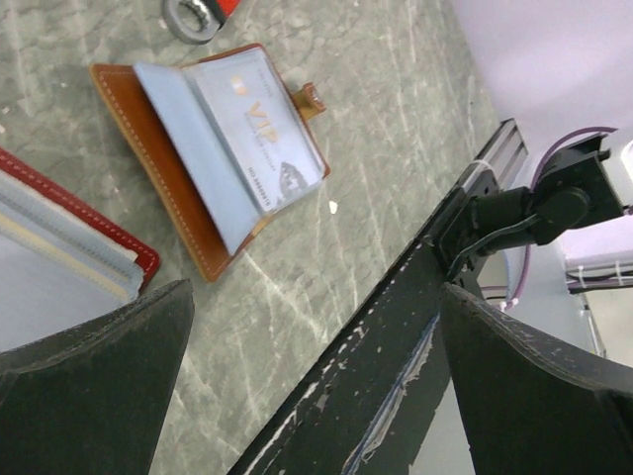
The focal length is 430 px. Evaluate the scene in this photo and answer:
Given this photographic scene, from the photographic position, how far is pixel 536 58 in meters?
0.613

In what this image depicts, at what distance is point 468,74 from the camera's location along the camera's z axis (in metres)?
0.579

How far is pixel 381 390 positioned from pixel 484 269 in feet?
0.773

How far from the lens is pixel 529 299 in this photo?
57.0cm

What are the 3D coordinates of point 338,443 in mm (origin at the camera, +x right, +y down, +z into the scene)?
(15, 136, 279)

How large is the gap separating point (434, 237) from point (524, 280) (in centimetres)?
21.7

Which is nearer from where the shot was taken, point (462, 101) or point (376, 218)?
point (376, 218)

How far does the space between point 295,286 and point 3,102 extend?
177 millimetres

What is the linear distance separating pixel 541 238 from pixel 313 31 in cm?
28.5

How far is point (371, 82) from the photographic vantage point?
395 mm

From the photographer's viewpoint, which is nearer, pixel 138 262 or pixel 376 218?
pixel 138 262

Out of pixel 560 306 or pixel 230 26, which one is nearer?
pixel 230 26

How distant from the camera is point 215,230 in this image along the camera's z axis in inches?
8.09

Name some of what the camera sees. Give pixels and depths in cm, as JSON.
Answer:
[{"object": "pale VIP credit card", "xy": [254, 130], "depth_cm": 26.2}, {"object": "brown card holder", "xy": [173, 168], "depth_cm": 19.3}]

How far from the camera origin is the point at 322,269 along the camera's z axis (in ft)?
0.990

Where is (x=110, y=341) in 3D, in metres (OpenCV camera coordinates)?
(-0.046, 0.023, 0.096)

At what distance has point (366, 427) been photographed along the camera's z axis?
0.985 feet

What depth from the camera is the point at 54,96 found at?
20.1cm
